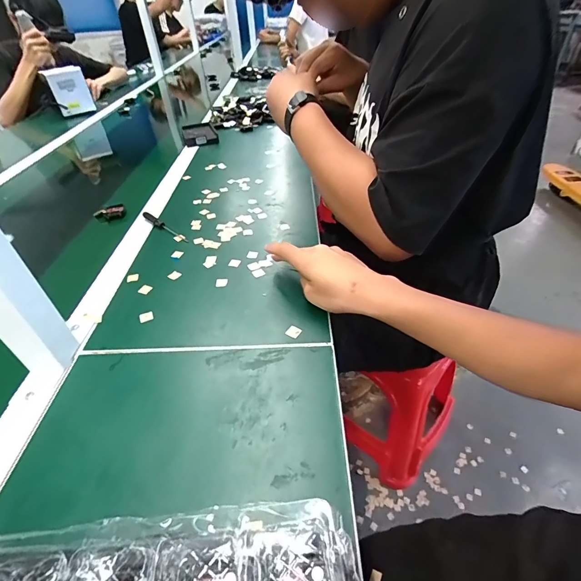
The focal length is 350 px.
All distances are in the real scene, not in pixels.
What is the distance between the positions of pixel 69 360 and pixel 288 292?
0.27 meters

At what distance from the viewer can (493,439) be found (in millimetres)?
1027

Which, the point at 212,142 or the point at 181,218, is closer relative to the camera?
the point at 181,218

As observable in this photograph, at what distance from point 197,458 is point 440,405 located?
3.406 ft

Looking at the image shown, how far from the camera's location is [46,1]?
1.26 metres

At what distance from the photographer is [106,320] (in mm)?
452

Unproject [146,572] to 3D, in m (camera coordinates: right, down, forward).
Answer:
(-0.090, 0.177, 0.217)

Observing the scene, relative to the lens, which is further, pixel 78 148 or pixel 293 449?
pixel 78 148

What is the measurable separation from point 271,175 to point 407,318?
50.9 cm

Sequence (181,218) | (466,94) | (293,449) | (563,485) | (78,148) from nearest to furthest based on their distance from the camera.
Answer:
(293,449) < (466,94) < (181,218) < (563,485) < (78,148)

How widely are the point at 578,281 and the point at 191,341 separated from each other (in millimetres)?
1989

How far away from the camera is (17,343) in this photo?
357 millimetres

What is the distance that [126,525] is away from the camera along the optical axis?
23.4 cm

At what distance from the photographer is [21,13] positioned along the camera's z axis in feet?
3.88

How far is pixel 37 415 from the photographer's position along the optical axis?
348 mm

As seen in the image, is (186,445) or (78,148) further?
(78,148)

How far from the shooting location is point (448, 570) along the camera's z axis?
0.38m

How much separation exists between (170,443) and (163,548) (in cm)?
11.3

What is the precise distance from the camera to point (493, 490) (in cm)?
91.5

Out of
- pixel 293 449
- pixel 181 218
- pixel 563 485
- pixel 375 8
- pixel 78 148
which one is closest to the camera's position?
pixel 293 449

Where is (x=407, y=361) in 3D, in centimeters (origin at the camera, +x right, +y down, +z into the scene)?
(22.2, 13.5, 66.1)

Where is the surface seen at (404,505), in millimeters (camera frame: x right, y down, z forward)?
(296, 558, 900)

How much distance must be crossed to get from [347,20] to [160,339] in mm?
588
